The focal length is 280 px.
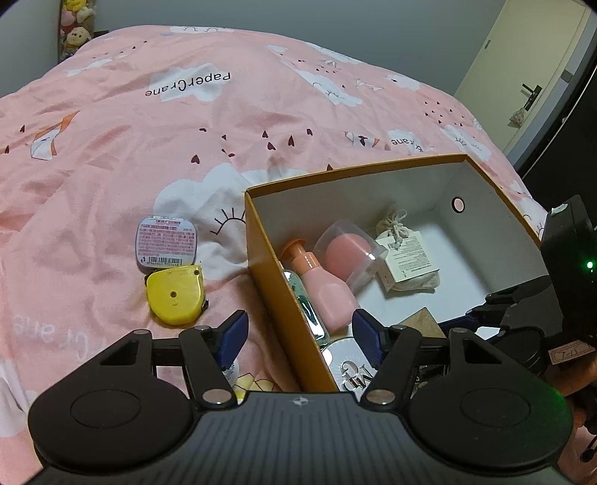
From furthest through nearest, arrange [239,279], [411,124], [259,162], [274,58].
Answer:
[411,124], [274,58], [259,162], [239,279]

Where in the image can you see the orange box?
(268, 268)

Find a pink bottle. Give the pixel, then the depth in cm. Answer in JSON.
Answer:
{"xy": [320, 290], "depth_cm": 25.1}

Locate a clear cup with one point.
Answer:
(347, 253)

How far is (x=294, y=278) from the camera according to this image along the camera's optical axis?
253mm

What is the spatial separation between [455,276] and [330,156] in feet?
0.760

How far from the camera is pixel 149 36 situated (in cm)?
57.2

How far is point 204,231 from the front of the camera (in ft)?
0.854

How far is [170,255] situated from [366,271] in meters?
0.186

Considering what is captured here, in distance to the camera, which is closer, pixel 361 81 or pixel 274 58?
pixel 274 58

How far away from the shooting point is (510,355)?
0.394 feet

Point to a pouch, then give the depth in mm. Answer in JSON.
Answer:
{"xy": [406, 256], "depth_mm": 303}

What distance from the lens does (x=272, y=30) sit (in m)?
1.471

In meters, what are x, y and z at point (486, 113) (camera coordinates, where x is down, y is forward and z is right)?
(-1.149, 1.761, 1.591)

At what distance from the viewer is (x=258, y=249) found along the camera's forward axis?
21.6 cm

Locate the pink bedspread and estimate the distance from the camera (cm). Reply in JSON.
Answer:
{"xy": [148, 149], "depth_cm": 26.7}

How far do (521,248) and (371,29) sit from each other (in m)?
2.082

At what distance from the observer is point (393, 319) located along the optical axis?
0.287m

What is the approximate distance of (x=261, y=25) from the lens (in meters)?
1.422

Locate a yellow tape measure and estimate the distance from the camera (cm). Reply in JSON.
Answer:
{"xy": [174, 295], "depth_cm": 21.9}

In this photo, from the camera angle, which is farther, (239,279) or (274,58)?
(274,58)

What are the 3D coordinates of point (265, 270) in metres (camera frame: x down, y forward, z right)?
(0.017, 0.213, -0.026)

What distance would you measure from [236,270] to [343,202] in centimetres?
12.7
